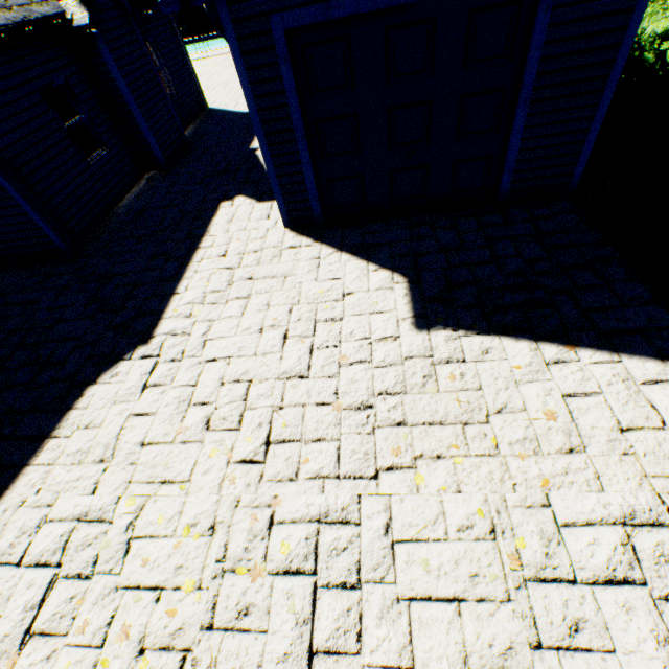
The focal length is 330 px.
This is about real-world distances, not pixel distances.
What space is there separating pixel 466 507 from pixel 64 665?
3569mm

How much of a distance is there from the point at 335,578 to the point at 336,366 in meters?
2.17

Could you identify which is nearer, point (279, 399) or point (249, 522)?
point (249, 522)

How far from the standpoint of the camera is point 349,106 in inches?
198

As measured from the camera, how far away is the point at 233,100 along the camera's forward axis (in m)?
14.0

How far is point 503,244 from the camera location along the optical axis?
17.2 feet

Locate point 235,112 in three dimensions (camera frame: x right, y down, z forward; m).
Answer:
(-3.77, -8.47, 12.75)

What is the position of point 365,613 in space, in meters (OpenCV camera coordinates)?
(0.24, 2.19, 2.62)

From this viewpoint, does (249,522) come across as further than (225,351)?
No

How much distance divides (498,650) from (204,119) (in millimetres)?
15984

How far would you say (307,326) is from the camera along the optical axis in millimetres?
4758

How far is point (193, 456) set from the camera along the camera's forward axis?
12.2ft

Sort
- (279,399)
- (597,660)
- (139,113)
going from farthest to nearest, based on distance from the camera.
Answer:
(139,113) > (279,399) > (597,660)

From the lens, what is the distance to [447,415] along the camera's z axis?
11.7 ft

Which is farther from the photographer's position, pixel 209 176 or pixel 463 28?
pixel 209 176

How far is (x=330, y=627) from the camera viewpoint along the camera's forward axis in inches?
102

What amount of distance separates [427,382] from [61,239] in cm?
794

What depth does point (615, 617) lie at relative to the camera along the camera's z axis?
2.39 m

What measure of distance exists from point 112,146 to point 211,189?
2935 millimetres

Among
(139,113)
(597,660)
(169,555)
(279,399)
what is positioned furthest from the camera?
(139,113)

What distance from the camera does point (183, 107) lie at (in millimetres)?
12148

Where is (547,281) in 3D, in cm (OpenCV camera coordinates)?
(292, -72, 459)

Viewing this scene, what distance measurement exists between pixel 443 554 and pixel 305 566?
3.86ft
